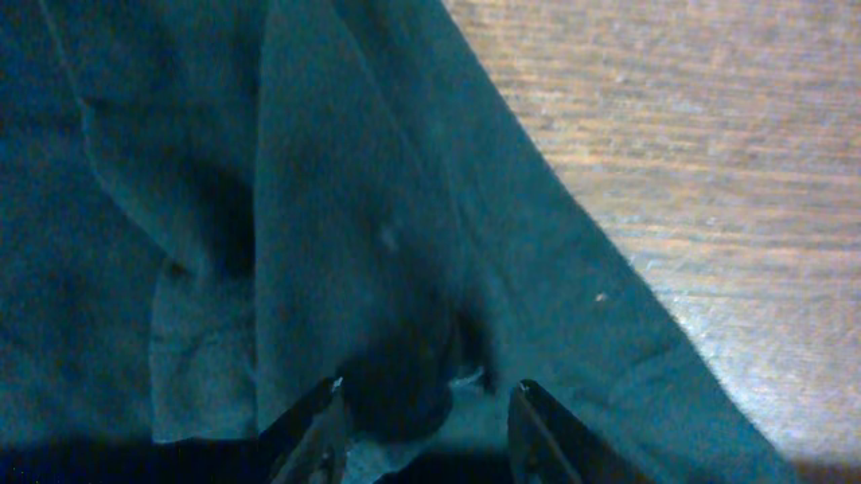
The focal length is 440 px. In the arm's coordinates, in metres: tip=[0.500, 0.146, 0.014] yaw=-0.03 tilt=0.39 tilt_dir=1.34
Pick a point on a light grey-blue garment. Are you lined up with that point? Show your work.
Light grey-blue garment: at (381, 166)
Where the gripper would land: (421, 376)
Error right in the picture ≈ -0.010 m
Error up in the picture ≈ 0.052 m
Picture right, in the arm's axes = (cos(yaw), sin(yaw)) = (cos(-0.03), sin(-0.03)) = (1.000, -0.030)
Picture up, in the arm's axes = (-sin(yaw), cos(yaw)) = (0.030, 1.000)
Move = error right × picture right + error up × picture up = -0.010 × (1.000, -0.030) + 0.052 × (0.030, 1.000) = (-0.008, 0.052) m
Goal = tip + move = (0.500, 0.146) + (-0.008, 0.052) = (0.492, 0.198) m
Distance to move = √((-0.008)² + 0.052²) = 0.053 m
Lined up (within 0.02 m)? 0.053 ≥ 0.02, so no
